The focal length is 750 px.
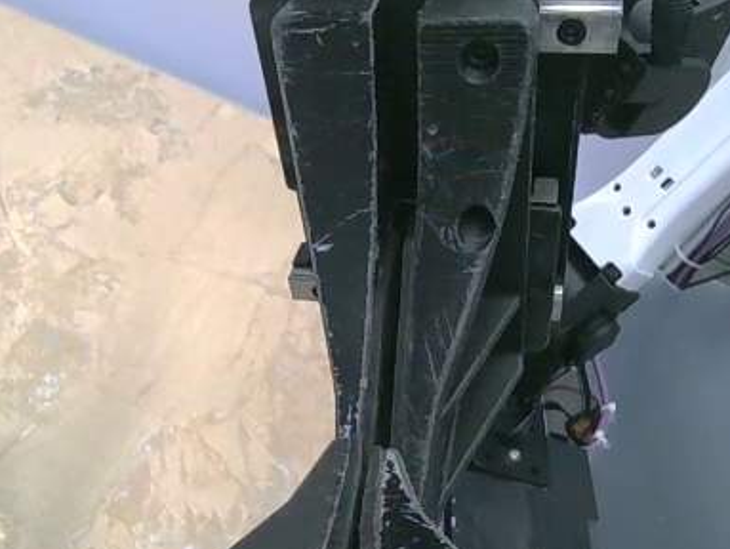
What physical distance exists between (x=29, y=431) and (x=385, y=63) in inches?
13.67

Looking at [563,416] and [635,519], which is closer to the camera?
[635,519]

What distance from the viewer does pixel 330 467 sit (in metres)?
0.126

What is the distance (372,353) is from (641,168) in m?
0.375

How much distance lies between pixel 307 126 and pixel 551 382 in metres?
0.465

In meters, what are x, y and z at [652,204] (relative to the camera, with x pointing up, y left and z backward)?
(0.045, -0.185, -0.472)

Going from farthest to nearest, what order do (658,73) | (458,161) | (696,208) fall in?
(696,208), (658,73), (458,161)

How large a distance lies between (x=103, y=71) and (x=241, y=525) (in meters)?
0.437

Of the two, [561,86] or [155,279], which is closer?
[561,86]

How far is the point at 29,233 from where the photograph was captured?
51.4cm

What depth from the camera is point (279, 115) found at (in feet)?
0.534

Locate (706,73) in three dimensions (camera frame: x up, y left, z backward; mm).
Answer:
(73, -124, -268)

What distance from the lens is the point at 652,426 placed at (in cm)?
63.8

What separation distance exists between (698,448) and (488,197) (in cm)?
58.9

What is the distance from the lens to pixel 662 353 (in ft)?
2.372

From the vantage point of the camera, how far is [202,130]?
679 mm

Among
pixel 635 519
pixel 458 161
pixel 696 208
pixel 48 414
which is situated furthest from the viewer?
pixel 635 519

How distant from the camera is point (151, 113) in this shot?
664 millimetres

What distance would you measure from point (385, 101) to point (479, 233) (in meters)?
0.033

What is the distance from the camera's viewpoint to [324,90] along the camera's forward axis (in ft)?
0.502

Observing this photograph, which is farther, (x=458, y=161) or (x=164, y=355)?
(x=164, y=355)

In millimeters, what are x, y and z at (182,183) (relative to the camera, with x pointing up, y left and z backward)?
(72, 147, -616)

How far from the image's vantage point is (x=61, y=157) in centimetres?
57.9
